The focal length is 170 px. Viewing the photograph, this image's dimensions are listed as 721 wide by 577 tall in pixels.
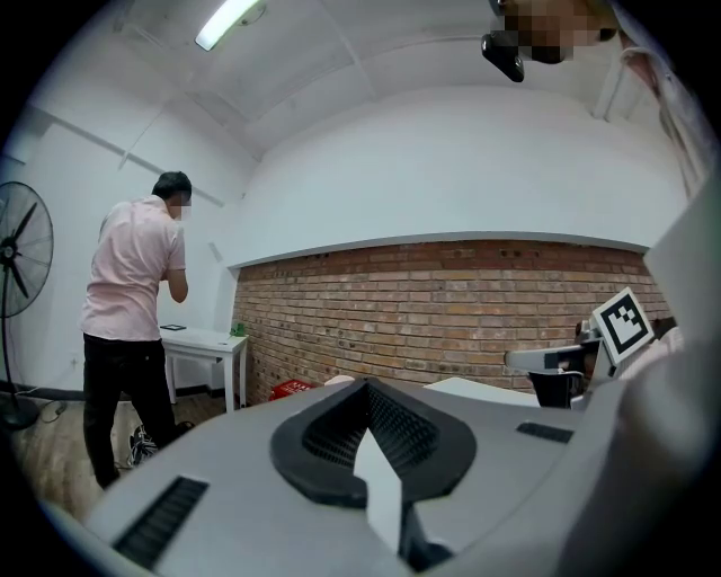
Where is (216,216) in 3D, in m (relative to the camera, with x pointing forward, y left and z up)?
(1.517, 1.671, 0.838)

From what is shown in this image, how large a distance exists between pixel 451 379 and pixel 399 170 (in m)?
1.176

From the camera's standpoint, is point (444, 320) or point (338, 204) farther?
point (338, 204)

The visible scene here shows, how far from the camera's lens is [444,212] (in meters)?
0.753

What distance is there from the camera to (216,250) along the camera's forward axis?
153.4 centimetres

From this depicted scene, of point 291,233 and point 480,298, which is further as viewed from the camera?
point 291,233

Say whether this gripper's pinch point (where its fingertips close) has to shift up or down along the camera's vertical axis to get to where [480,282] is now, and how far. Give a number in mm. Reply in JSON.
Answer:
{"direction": "up", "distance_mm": 91}

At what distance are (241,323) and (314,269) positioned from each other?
83.4 centimetres

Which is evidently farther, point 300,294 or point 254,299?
point 254,299

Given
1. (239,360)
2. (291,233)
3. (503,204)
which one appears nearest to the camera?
(503,204)

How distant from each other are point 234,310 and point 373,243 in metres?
1.675

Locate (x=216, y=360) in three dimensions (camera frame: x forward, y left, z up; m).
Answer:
(0.867, 0.952, -0.461)

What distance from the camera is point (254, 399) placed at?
125.8 centimetres

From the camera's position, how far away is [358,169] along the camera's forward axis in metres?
1.040

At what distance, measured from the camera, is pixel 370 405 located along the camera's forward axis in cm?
9.9

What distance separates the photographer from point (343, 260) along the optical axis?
1115 mm

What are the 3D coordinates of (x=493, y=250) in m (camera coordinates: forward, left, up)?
(0.744, -0.681, 0.202)

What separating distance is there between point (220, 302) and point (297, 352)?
1184 mm

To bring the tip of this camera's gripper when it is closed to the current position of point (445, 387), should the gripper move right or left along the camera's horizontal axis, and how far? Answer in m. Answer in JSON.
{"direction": "right", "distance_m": 0.328}

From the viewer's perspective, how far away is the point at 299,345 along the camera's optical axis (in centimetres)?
113.3

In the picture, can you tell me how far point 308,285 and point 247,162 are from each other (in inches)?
84.92

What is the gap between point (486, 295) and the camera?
729 millimetres

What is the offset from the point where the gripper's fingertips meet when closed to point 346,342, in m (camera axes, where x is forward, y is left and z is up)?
(0.879, 0.104, -0.259)

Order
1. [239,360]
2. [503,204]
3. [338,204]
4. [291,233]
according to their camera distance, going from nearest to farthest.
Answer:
[503,204]
[338,204]
[291,233]
[239,360]

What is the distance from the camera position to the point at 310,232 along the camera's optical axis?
1099mm

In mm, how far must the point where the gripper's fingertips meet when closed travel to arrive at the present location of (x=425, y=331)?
793

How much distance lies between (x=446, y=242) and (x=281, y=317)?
126.5cm
